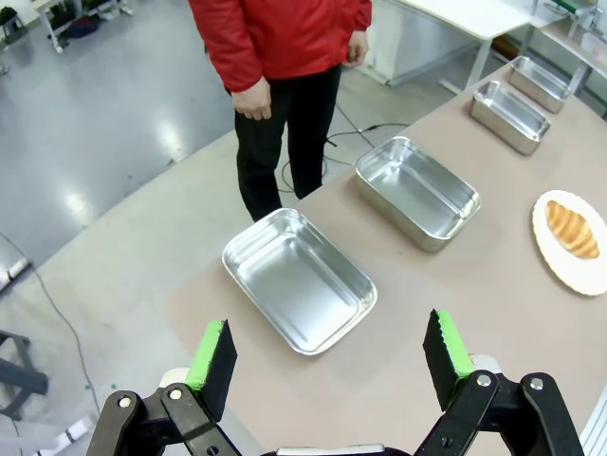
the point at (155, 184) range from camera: 1.72 meters.
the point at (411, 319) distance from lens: 0.45 meters.
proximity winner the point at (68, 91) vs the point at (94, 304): The point at (94, 304).
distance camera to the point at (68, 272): 1.45 meters.
